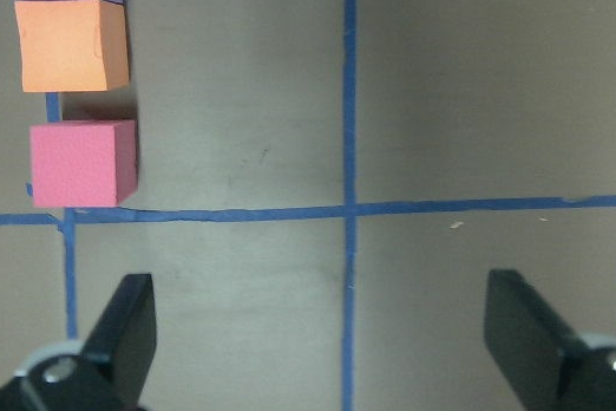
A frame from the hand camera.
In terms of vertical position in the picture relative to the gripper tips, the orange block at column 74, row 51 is further up.
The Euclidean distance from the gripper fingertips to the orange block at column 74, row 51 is 11.0 in.
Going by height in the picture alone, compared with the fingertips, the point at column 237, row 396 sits lower.
